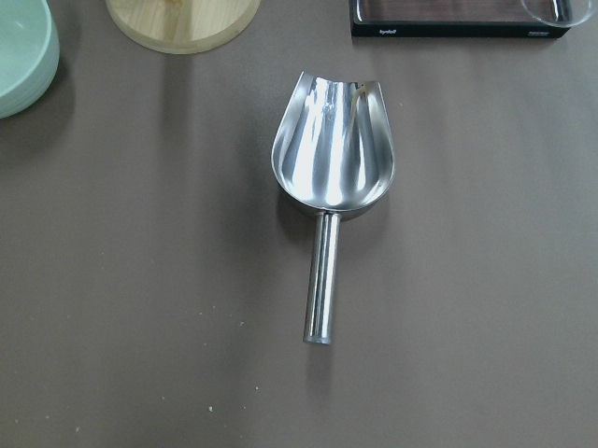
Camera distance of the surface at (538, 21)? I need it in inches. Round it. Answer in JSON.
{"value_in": 16}
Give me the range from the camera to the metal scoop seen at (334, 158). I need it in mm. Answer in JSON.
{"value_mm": 350}
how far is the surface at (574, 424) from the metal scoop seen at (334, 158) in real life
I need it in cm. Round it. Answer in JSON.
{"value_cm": 27}
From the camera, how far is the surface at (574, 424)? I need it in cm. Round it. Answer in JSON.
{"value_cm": 32}
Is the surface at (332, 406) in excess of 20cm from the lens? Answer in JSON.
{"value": true}
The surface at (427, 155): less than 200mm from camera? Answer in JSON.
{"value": false}
